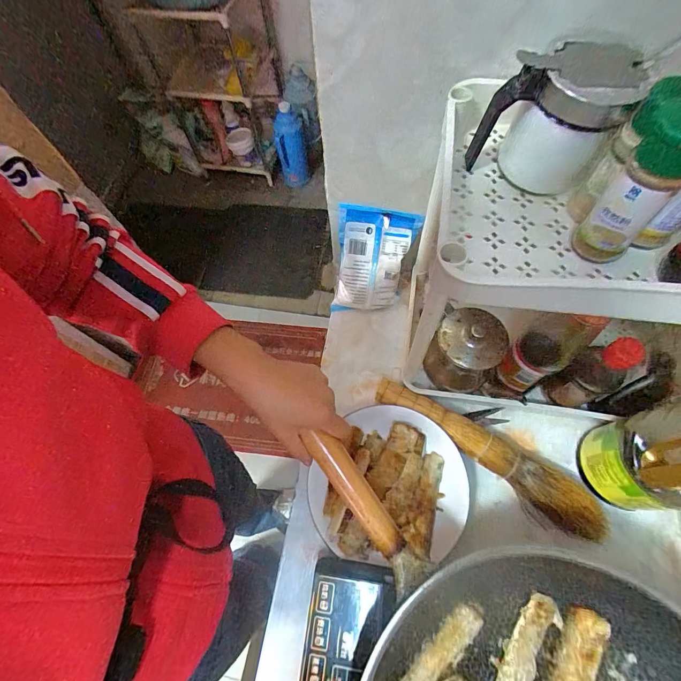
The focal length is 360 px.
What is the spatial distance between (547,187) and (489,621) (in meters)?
0.416

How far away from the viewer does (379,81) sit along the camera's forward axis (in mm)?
364

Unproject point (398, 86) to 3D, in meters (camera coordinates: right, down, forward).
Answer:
(0.058, -0.253, 0.358)

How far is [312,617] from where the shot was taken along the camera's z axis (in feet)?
1.240

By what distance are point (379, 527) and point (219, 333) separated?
0.231 metres

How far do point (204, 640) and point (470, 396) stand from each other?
1.281ft

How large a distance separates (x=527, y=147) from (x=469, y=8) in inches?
4.36

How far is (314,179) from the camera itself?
1.605 ft

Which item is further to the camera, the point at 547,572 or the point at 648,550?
the point at 648,550

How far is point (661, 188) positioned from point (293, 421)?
0.313 m

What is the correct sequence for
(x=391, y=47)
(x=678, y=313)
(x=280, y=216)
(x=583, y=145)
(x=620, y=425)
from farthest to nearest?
(x=280, y=216), (x=620, y=425), (x=391, y=47), (x=583, y=145), (x=678, y=313)

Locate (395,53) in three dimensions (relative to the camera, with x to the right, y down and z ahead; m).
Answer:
(0.051, -0.267, 0.334)

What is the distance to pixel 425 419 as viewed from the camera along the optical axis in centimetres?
46.8

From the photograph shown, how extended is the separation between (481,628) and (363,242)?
1.545ft

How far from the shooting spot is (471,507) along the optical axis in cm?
46.9

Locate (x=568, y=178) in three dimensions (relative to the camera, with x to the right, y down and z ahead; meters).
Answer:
(0.192, -0.137, 0.303)

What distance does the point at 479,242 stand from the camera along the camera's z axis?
30.3cm

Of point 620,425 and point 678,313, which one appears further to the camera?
point 620,425

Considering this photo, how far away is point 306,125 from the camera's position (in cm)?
42.9

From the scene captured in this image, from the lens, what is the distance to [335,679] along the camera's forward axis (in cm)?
35.4

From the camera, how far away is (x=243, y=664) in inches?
38.37

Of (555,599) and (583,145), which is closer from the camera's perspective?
(583,145)

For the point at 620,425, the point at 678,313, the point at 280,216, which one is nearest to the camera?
the point at 678,313
